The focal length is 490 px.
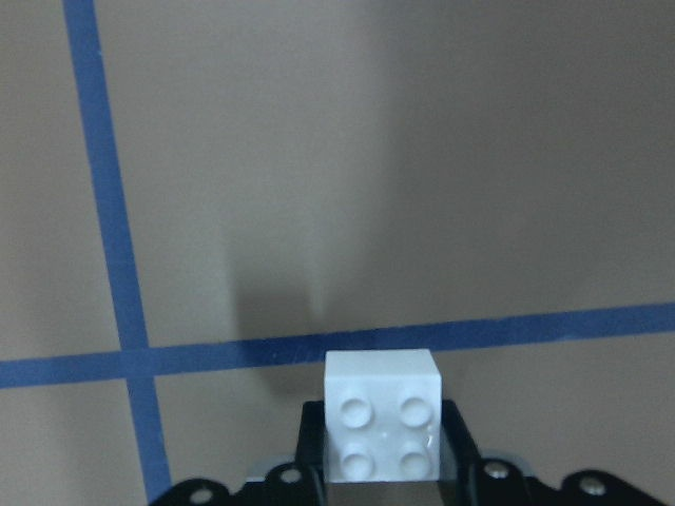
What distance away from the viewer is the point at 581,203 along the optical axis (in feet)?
0.518

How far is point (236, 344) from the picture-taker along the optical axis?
0.552ft

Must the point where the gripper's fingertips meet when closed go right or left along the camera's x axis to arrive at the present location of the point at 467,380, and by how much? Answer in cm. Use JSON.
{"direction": "right", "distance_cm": 3.1}

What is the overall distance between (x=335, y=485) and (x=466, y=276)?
8.8cm

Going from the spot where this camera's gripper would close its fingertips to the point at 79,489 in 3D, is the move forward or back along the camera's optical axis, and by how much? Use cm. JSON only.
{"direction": "forward", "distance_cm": 1.9}

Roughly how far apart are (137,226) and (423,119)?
0.100 m

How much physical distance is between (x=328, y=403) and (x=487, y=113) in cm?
10.2

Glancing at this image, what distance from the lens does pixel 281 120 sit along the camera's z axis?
15.7 centimetres

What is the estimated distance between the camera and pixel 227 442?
174 millimetres

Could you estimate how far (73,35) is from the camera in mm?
154

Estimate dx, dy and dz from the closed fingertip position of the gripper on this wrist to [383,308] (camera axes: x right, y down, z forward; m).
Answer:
(0.002, -0.039, 0.005)

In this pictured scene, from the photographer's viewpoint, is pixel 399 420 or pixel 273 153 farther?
pixel 273 153

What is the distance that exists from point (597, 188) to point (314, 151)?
9.2 cm

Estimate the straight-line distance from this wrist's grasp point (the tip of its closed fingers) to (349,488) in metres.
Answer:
0.032

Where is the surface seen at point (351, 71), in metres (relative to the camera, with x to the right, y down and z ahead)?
(0.004, -0.058, 0.154)

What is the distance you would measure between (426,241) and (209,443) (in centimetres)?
10.4

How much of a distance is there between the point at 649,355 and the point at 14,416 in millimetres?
223

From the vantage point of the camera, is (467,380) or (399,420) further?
(467,380)

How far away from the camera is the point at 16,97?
0.517ft

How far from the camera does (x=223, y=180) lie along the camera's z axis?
160 millimetres

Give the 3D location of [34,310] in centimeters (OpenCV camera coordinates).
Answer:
(-10.6, 1.9, 16.9)

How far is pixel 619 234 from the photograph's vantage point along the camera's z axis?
0.521 ft

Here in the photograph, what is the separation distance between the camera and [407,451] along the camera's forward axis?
0.137 metres

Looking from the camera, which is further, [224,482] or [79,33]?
[224,482]

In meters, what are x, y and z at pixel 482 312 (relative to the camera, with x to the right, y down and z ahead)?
(0.048, 0.019, 0.164)
